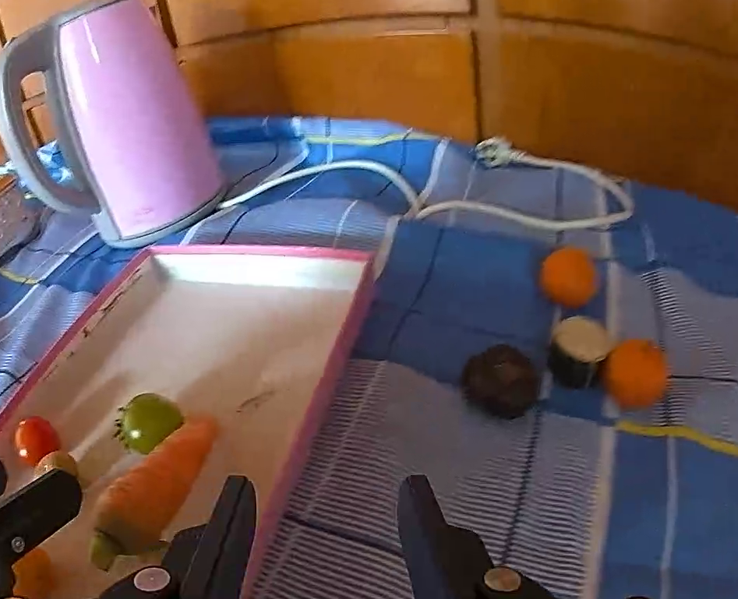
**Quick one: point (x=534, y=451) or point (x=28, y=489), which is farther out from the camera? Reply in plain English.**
As for point (x=28, y=489) and point (x=534, y=451), the farther away is point (x=534, y=451).

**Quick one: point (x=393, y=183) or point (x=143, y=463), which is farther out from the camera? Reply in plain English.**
As for point (x=143, y=463) and point (x=393, y=183), the farther away is point (x=393, y=183).

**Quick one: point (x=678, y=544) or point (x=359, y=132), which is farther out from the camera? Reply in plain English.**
As for point (x=359, y=132) and point (x=678, y=544), the farther away is point (x=359, y=132).

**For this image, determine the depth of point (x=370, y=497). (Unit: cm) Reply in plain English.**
The range from the camera to point (x=370, y=497) is 20.4 centimeters.

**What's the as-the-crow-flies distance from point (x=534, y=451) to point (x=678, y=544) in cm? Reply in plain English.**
The estimated distance from point (x=678, y=544) to point (x=534, y=451) is 9.0 centimeters.

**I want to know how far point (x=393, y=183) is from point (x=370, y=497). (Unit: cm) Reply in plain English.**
The real-world distance between point (x=393, y=183) and point (x=370, y=497) is approximately 32.5 centimeters.

